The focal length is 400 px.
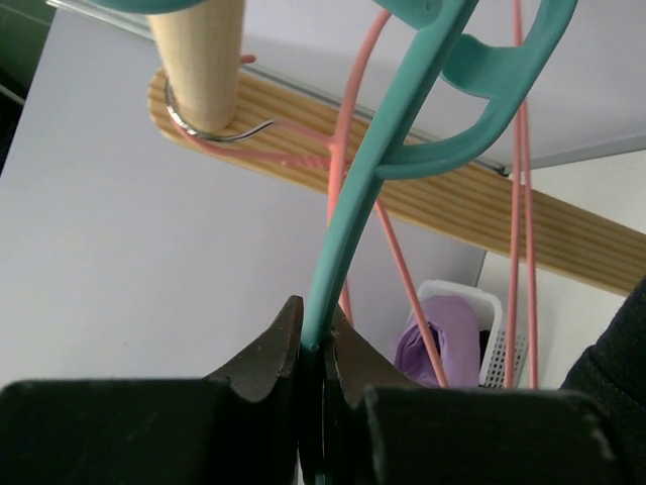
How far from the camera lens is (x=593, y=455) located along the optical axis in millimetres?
31

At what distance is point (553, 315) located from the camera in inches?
24.67

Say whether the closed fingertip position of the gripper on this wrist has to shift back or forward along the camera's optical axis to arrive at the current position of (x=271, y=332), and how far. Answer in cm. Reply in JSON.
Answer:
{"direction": "back", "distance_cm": 4.8}

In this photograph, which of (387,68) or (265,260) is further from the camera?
(265,260)

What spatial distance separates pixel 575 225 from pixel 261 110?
0.715 feet

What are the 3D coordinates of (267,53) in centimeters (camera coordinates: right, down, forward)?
(-9.7, -34.0, 69.3)

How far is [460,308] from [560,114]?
342 millimetres

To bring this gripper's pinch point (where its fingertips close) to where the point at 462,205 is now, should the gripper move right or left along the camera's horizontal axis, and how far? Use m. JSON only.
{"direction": "right", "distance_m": 0.090}

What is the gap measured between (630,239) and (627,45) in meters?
0.285

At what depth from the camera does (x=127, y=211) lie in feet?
2.407

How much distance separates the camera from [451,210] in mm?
240

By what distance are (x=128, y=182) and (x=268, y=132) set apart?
2.042ft

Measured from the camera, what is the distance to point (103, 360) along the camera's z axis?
0.739 metres

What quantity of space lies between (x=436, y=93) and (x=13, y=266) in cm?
79.8

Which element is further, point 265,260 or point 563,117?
point 265,260

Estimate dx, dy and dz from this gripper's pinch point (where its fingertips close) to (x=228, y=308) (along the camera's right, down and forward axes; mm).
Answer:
(-185, 105, 641)

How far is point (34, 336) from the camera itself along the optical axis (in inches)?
27.88

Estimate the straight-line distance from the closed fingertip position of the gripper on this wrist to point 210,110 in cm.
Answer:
9.4

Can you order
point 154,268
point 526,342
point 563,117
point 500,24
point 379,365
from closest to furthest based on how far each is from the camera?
point 379,365
point 500,24
point 563,117
point 526,342
point 154,268

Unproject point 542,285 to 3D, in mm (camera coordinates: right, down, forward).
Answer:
(373, 67, 666)

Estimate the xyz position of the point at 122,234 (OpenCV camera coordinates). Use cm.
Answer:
(-37.4, -2.1, 73.4)

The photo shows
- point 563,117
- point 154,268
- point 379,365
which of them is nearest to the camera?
point 379,365

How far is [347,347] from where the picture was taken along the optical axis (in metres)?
0.093

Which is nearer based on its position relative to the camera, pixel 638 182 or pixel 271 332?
pixel 271 332

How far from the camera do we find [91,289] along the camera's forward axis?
0.726 metres

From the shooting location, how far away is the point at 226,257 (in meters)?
0.783

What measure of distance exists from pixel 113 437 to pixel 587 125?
0.741m
